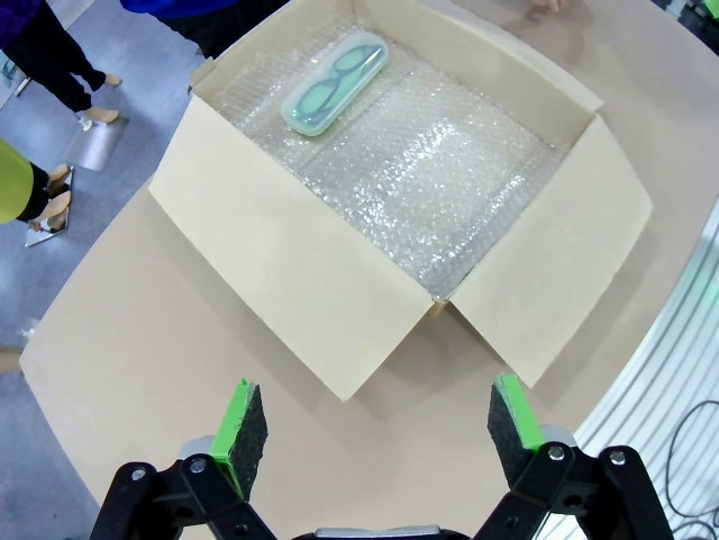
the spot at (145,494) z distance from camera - 3 in.
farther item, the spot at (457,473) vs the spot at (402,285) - The spot at (457,473).
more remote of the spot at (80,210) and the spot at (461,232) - The spot at (80,210).
